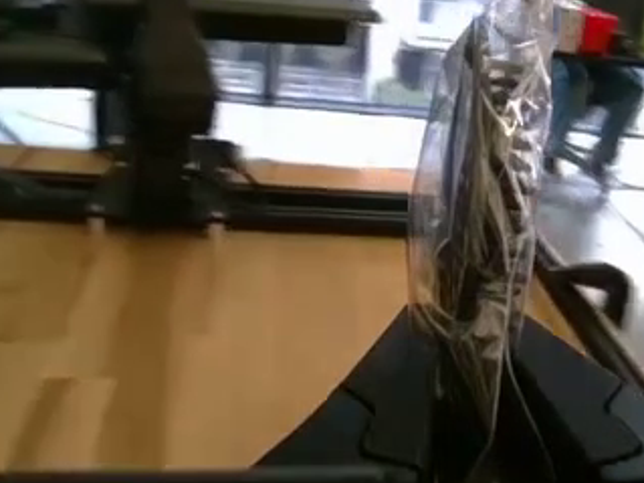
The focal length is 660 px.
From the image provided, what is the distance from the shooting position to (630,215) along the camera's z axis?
9.682ft

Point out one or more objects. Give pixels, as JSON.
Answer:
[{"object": "clear-wrapped packet", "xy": [483, 215]}]

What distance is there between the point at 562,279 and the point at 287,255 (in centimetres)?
25.9

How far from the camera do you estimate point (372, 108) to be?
370.7cm

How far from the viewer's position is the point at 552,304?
1.934 feet

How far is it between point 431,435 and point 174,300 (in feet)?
1.64

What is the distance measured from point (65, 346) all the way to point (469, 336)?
1.491 ft

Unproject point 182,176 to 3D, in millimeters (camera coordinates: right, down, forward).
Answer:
(-132, -63, 656)

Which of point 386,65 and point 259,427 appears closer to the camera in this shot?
point 259,427

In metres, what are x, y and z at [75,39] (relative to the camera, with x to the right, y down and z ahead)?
(-0.355, -0.296, 0.997)

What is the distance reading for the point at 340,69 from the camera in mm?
3630

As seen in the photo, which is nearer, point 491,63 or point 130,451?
point 491,63

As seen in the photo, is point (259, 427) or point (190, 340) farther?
point (190, 340)

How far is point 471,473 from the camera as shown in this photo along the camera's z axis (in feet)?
0.28

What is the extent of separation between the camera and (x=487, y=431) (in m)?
0.08

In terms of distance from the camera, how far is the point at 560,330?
55.4cm

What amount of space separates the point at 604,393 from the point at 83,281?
543 mm

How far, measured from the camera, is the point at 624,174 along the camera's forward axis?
3.44 metres
